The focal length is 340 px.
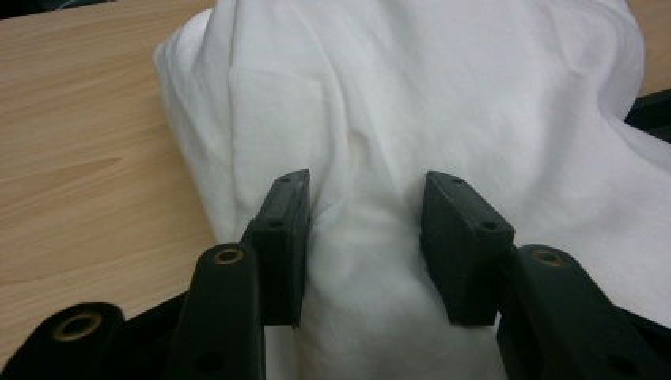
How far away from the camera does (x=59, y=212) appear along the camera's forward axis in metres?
0.166

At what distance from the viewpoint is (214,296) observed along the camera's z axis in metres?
0.060

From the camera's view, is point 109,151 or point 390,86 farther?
point 109,151

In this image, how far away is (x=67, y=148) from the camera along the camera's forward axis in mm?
192

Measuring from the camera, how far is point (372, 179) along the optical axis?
0.120 metres

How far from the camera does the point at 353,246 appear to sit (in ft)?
0.340

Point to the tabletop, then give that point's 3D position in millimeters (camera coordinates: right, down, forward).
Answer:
[78,159], at (-142, -17, 187)

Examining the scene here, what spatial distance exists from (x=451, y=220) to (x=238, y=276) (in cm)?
5.2

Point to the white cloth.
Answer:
(442, 95)

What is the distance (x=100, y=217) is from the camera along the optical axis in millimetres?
165

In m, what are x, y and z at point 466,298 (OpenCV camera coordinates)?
(0.030, 0.025, 0.079)

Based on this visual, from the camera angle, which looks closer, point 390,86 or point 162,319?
point 162,319

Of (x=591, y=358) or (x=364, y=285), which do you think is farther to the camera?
(x=364, y=285)

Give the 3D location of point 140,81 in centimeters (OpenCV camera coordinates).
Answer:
(-13.2, -7.3, 23.0)

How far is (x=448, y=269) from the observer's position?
0.285 feet

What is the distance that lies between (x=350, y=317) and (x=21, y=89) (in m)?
0.267

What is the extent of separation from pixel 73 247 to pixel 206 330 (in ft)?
0.467

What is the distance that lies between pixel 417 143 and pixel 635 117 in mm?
161

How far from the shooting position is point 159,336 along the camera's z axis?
0.065 meters
